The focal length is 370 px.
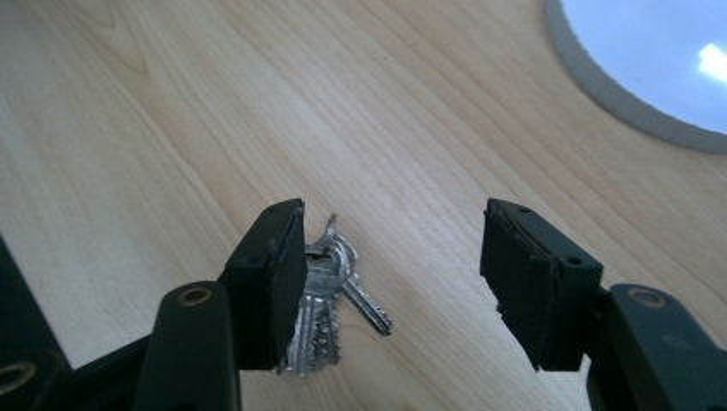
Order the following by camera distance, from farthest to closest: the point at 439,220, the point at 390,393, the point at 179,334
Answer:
the point at 439,220
the point at 390,393
the point at 179,334

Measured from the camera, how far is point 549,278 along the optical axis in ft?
0.235

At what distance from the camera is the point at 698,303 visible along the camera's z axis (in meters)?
0.161

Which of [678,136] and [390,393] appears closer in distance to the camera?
[390,393]

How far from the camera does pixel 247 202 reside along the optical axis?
17.9 cm

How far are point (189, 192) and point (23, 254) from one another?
0.081m

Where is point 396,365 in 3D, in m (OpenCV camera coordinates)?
(0.014, 0.068, 0.157)

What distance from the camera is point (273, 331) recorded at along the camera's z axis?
0.073m

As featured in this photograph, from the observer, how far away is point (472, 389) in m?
0.154

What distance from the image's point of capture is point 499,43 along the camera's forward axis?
0.203m

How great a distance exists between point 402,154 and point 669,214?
5.05 inches

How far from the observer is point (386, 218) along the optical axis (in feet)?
0.576

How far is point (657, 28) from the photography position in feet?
0.624

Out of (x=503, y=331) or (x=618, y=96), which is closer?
(x=503, y=331)

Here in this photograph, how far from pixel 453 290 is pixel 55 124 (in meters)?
0.219

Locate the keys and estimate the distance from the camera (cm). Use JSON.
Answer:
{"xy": [331, 300], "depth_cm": 16.1}

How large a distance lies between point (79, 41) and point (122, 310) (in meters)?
0.156

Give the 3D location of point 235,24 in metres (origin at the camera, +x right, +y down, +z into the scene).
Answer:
(-0.072, -0.102, 0.210)
